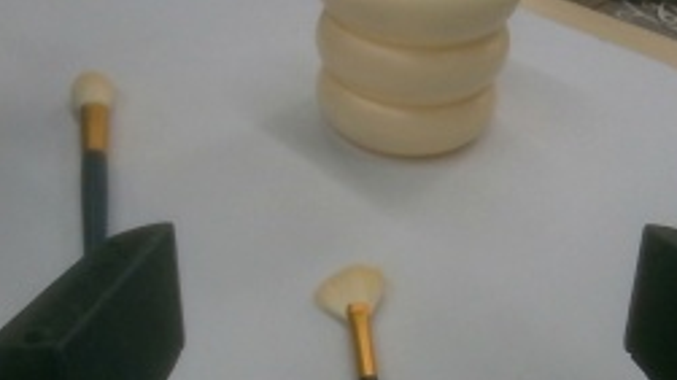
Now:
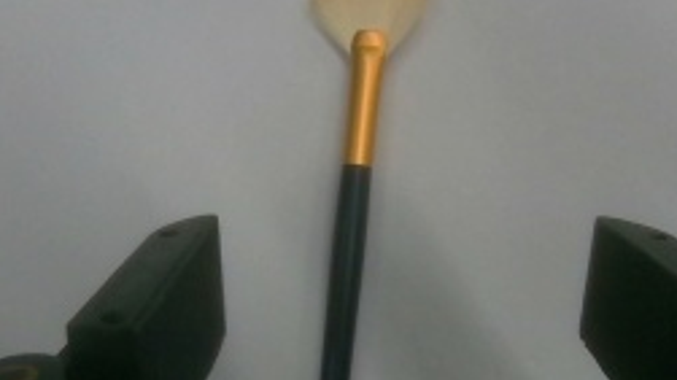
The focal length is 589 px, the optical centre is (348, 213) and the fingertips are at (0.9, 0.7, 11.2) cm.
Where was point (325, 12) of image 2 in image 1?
[324, 299]
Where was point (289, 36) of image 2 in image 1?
[304, 317]
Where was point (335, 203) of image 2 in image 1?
out of view
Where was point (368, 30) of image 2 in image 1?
[354, 303]
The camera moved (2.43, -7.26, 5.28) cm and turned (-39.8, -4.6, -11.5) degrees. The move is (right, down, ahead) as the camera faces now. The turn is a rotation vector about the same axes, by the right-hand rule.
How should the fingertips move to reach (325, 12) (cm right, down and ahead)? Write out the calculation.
Match in image 1: (324, 299)
Lens distortion: small
Without the rotation = (324, 299) rotated by (39.8, 4.6, 11.5) degrees = (401, -147)
Parallax in y = -147 - 12 = -159 px
Pixels from centre = -147 - 213 = -360 px
Depth = (focal length × move down - pixels from centre × move ahead) / parallax = (589 × (-7.26) - (-360) × 5.28) / (-159) = (-4276.14 - (-1900.8)) / (-159) = -2375.34 / (-159) = 14.9 cm
Right of the camera = (x - centre x) × depth / focal length = (325 - 348) × 14.9 / 589 = -0.6 cm
Down from the camera = (y - centre y) × depth / focal length = (12 - 213) × 14.9 / 589 = -5.1 cm
From the fingertips = (right, down, depth) - fingertips = (-0.6, -5.1, 14.9) - (0.9, 0.7, 11.2) = (-1.5, -5.8, 3.7) cm
Between the fingers? no
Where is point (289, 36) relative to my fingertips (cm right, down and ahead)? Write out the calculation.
Match in image 1: (304, 317)
Lens distortion: small
Without the rotation = (304, 317) rotated by (39.8, 4.6, 11.5) degrees = (374, -129)
Parallax in y = -129 - 36 = -165 px
Pixels from centre = -129 - 213 = -342 px
Depth = (focal length × move down - pixels from centre × move ahead) / parallax = (589 × (-7.26) - (-342) × 5.28) / (-165) = (-4276.14 - (-1805.76)) / (-165) = -2470.38 / (-165) = 15.0 cm
Right of the camera = (x - centre x) × depth / focal length = (289 - 348) × 15.0 / 589 = -1.5 cm
Down from the camera = (y - centre y) × depth / focal length = (36 - 213) × 15.0 / 589 = -4.5 cm
From the fingertips = (right, down, depth) - fingertips = (-1.5, -4.5, 15.0) - (0.9, 0.7, 11.2) = (-2.4, -5.2, 3.8) cm
Between the fingers? no
